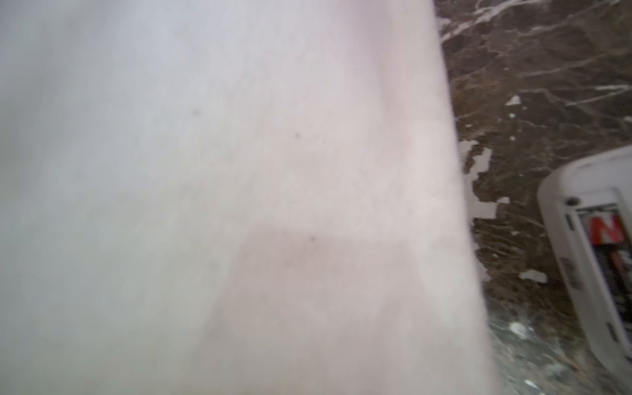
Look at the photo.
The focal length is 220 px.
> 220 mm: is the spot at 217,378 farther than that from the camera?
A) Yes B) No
B
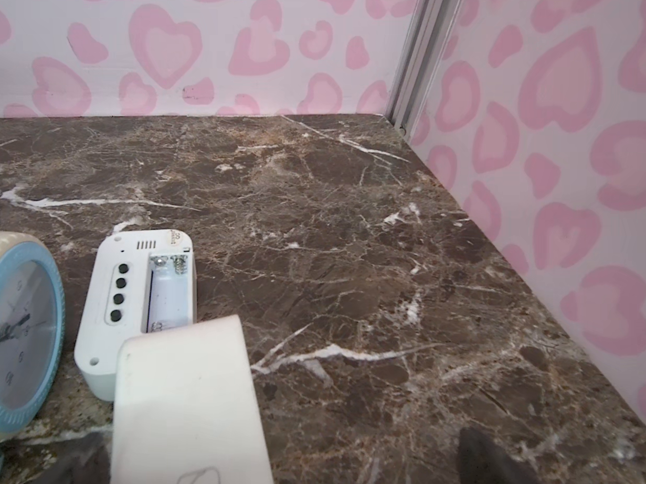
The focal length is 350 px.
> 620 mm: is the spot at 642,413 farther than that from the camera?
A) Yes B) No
B
